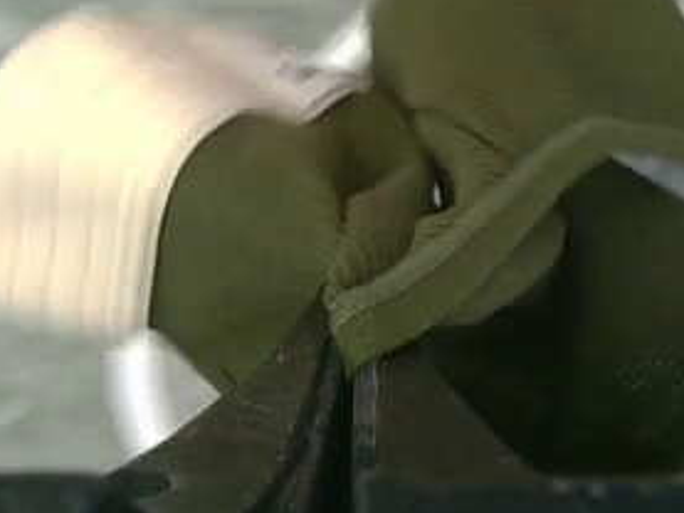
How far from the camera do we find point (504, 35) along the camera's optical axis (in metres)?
0.155

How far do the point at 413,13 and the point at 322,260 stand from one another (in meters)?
0.053

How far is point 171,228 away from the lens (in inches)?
5.96

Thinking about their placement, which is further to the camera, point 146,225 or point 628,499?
point 146,225

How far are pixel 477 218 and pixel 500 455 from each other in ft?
0.171

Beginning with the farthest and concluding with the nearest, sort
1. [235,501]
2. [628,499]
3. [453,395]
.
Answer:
[453,395] → [235,501] → [628,499]

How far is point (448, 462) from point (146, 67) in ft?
0.334

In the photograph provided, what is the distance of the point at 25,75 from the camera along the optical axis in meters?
0.160

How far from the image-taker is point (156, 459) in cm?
8.4

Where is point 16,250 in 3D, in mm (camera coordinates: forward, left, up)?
(163, 54, 1)

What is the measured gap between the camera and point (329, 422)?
0.307 ft

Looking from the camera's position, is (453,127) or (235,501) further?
(453,127)

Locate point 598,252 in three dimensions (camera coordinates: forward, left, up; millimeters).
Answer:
(152, -41, 1)

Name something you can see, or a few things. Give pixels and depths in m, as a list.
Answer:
- underwear [598,238]: 0.152 m
- waistband [80,201]: 0.156 m

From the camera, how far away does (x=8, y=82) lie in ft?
0.523

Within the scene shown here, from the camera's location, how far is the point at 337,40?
1.243 feet

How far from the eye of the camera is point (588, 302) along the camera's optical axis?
5.97 inches

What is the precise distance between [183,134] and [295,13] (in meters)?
0.242
